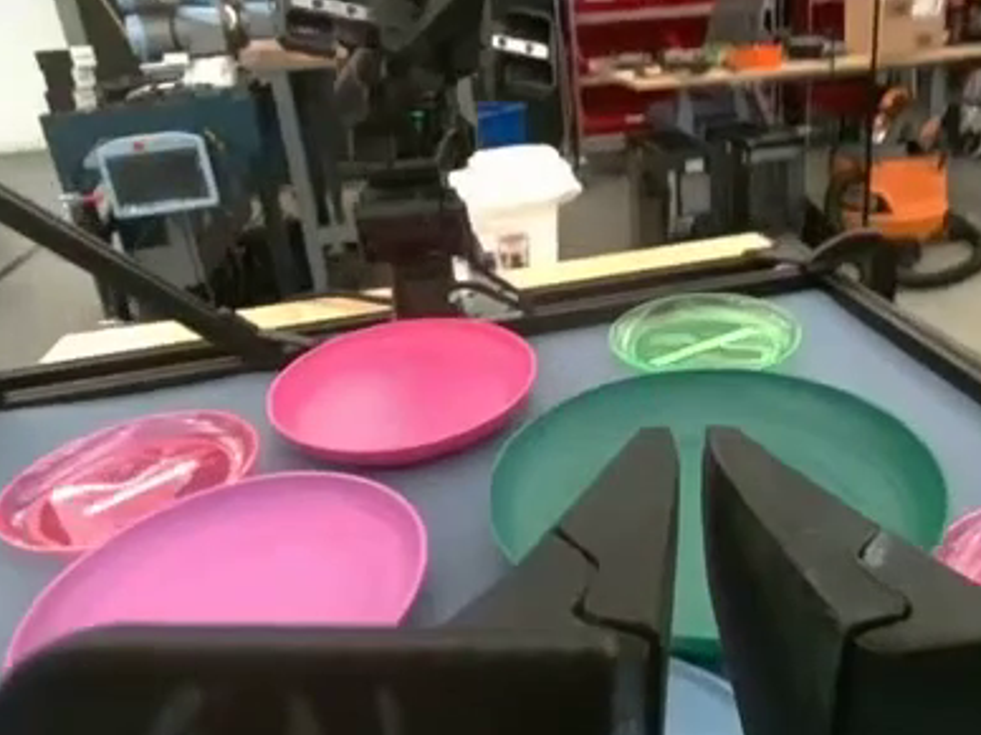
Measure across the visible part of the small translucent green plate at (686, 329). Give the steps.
True size ≈ 15.0 cm
Edge pixels: (610, 334), (799, 330)
Size in the image = sqrt((799 - 610)^2 + (334 - 330)^2) = 189 px
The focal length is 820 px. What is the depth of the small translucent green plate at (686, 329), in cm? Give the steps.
Depth = focal length * true size / size in the image = 820 * 15.0 / 189 = 65.1 cm
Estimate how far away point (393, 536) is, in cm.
43.4
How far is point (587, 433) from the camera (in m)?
0.514
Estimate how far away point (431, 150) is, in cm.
62.7
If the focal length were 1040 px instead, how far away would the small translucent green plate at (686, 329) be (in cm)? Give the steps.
Depth = focal length * true size / size in the image = 1040 * 15.0 / 189 = 82.5 cm
